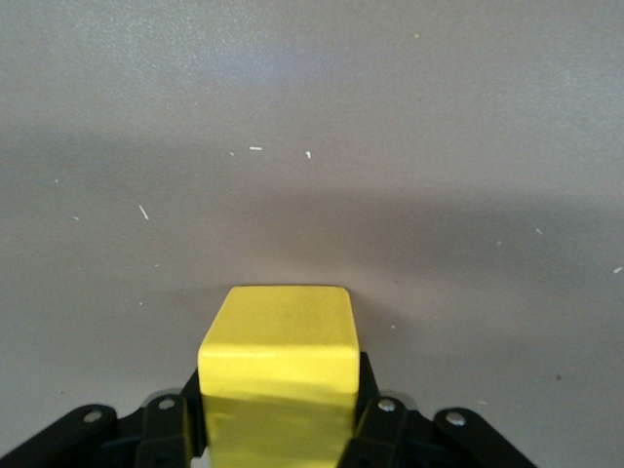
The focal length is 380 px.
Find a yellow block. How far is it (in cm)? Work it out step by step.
Location: (278, 358)
Edge pixels: (199, 376), (358, 376)
Apparent span = 358 - 199 = 159 px
True span ≈ 4.9 cm
Depth = focal length * true span / apparent span = 380 * 4.9 / 159 = 11.7 cm
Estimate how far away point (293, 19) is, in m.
0.13
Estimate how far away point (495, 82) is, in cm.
13.3
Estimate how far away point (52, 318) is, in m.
0.17
